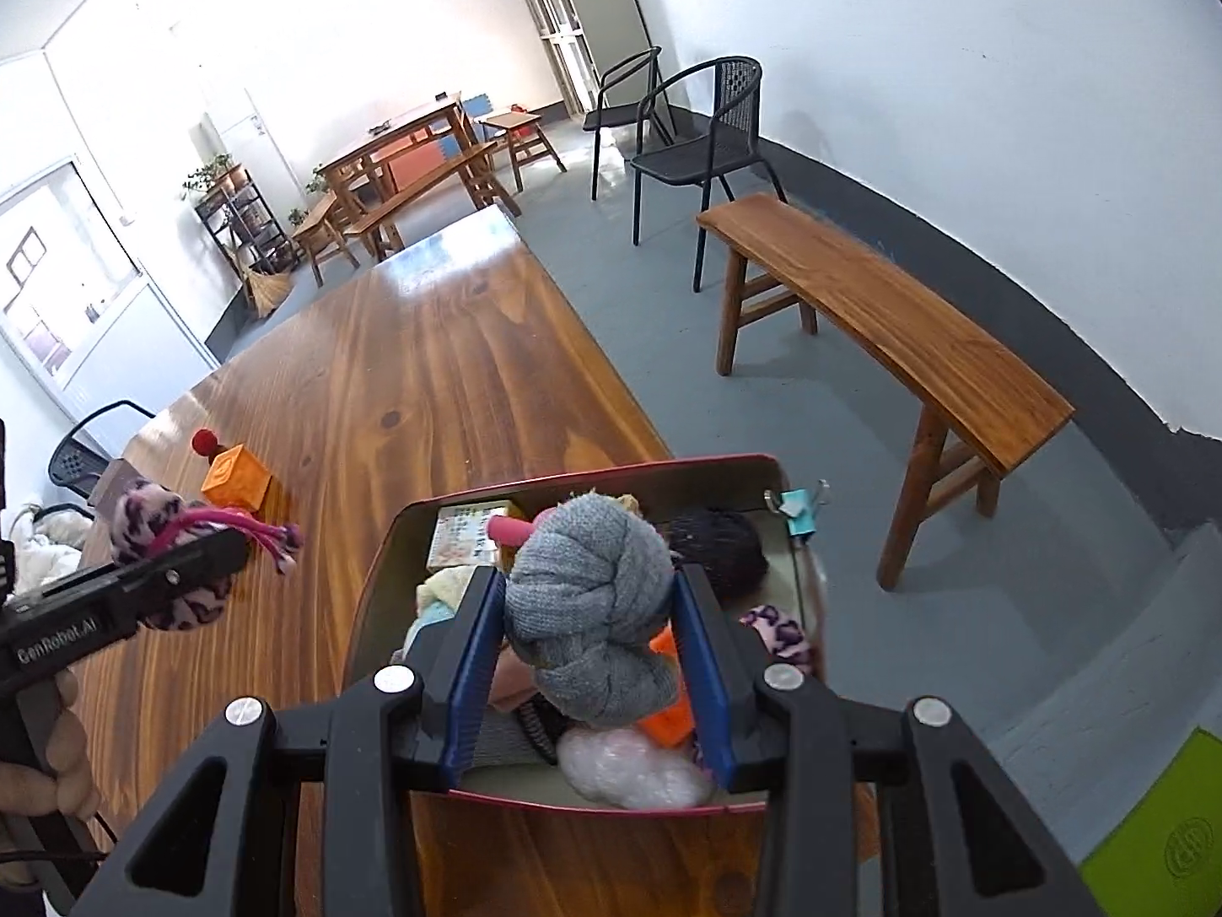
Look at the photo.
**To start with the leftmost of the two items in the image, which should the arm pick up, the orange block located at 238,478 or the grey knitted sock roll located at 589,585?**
the orange block

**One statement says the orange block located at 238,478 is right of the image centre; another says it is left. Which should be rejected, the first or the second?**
the first

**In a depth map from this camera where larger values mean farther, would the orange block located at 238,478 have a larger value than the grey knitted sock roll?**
yes

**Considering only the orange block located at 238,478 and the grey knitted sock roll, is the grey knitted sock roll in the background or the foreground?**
the foreground

